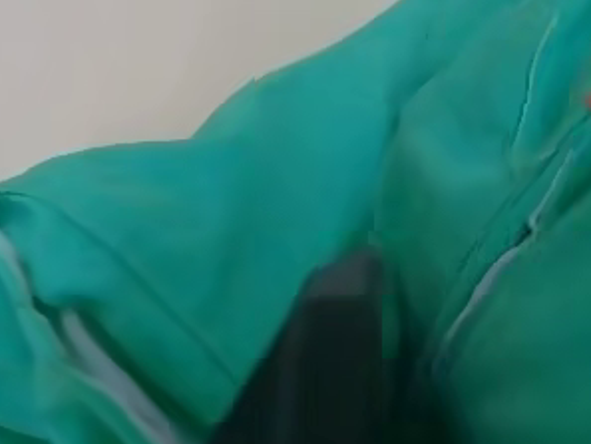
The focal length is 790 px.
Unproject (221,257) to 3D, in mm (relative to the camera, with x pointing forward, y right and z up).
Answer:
(107, -9, -5)

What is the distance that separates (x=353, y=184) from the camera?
0.111 m

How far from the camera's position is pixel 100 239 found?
0.107 metres

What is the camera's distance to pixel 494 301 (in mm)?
76

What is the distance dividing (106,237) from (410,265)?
1.63 inches

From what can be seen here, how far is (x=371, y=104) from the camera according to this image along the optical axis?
121mm

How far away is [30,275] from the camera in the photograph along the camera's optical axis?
0.107m

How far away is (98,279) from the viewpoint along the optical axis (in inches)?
4.15

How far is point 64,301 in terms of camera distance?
0.105 m

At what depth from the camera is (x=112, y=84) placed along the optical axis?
0.634ft

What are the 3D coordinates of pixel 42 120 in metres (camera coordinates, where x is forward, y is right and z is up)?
(0.190, -0.058, 0.024)

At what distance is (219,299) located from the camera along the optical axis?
0.103 meters

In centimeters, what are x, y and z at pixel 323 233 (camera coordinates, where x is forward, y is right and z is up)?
(10.8, 0.4, -0.2)
